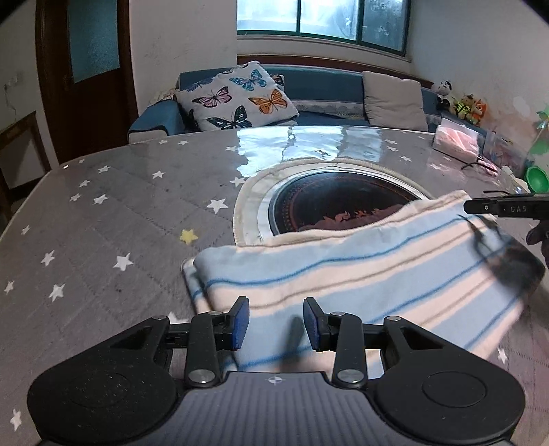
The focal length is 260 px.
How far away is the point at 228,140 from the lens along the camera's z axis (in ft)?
1.503

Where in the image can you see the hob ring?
(329, 202)

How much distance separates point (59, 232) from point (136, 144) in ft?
0.931

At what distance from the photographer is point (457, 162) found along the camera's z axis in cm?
47.3

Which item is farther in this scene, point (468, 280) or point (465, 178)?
point (465, 178)

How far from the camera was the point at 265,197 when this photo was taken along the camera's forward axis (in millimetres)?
319

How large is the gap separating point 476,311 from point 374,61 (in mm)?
2877

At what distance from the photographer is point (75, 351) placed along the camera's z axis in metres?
0.148

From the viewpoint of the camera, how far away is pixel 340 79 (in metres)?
1.597

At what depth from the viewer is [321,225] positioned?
0.282 m

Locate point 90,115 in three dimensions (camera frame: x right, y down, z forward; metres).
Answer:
(-1.578, -1.070, 1.522)

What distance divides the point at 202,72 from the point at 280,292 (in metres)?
1.790

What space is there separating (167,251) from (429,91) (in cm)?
251.7

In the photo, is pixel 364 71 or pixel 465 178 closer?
pixel 465 178

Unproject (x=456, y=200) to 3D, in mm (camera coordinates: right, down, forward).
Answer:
(283, -64, 322)

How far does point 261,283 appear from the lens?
0.205 m

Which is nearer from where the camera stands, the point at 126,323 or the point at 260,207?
the point at 126,323

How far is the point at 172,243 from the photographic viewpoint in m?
0.249
